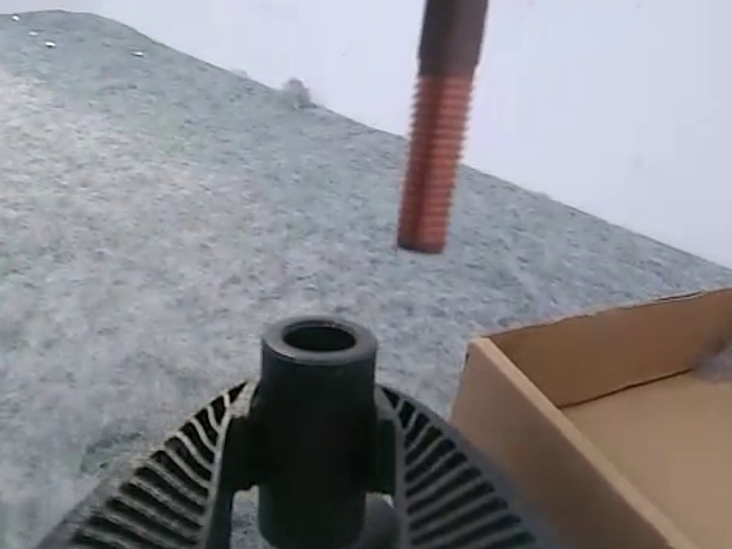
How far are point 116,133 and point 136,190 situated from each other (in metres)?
0.087

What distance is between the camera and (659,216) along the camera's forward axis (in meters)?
0.454

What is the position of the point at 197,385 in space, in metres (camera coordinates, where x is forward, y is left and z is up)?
(0.248, 0.059, -0.039)

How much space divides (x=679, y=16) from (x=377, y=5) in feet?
0.709

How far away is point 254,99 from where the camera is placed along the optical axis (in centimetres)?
56.5

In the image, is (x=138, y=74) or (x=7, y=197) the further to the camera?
(x=138, y=74)

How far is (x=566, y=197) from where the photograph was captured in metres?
0.484

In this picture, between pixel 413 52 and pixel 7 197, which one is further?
pixel 413 52

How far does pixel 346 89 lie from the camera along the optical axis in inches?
22.34

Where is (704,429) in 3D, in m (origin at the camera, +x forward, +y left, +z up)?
(0.291, -0.138, -0.063)

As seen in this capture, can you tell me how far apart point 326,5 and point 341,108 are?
0.266ft

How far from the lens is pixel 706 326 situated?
31.3 cm

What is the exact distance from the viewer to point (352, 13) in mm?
542

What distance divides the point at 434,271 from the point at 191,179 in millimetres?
151

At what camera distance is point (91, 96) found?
49.6 cm

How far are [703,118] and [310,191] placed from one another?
0.239m

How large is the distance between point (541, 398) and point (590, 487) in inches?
1.16

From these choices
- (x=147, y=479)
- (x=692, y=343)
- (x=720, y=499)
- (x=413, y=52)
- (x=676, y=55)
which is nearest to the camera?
(x=147, y=479)

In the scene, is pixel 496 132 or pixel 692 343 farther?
pixel 496 132

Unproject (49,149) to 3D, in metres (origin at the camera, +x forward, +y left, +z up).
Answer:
(0.403, 0.182, 0.072)

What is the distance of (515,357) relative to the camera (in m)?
0.255

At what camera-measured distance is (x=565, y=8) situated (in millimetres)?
449

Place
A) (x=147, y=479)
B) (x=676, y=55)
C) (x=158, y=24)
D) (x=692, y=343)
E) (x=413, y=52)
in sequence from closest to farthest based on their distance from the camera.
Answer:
(x=147, y=479) < (x=692, y=343) < (x=676, y=55) < (x=413, y=52) < (x=158, y=24)
